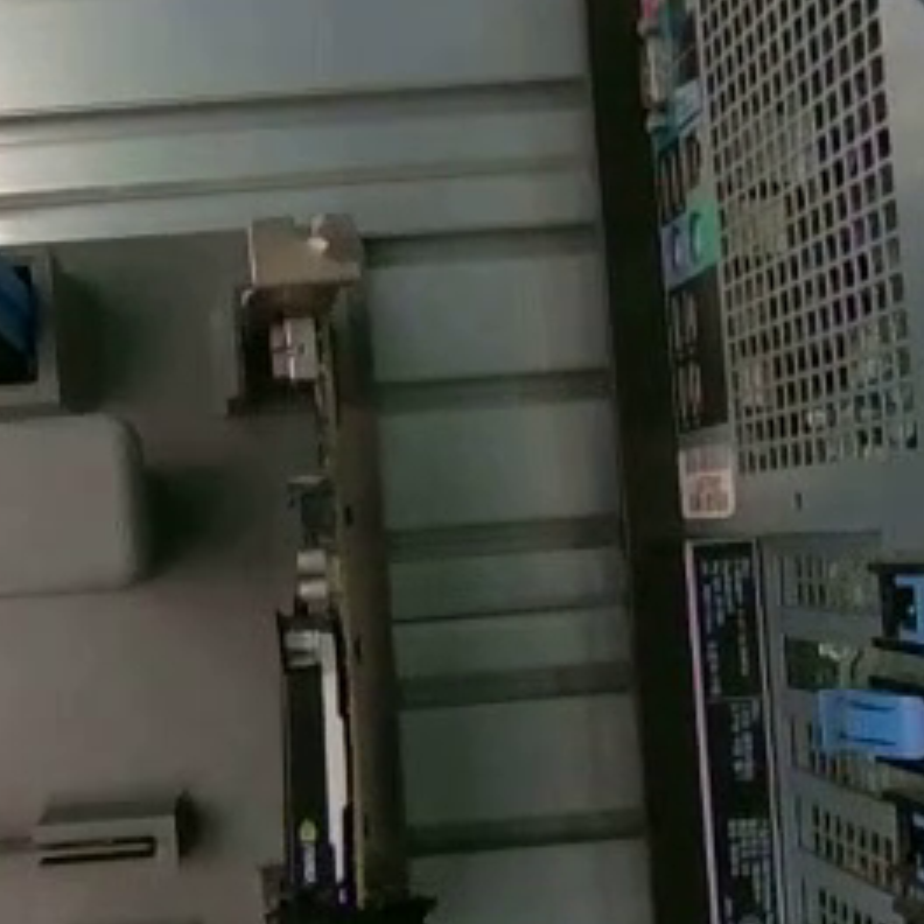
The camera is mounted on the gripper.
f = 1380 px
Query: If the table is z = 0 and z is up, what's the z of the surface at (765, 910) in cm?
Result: 1.7 cm
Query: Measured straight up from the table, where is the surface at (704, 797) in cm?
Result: 1.5 cm
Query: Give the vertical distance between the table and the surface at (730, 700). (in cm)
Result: 1.6 cm
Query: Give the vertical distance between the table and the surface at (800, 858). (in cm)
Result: 2.5 cm
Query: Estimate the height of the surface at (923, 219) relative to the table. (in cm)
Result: 14.9 cm
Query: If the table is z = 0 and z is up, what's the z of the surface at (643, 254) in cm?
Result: 1.5 cm
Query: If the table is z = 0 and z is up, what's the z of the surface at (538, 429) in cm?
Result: 0.0 cm
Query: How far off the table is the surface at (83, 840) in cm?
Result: 2.9 cm
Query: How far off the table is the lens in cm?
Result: 37.0 cm
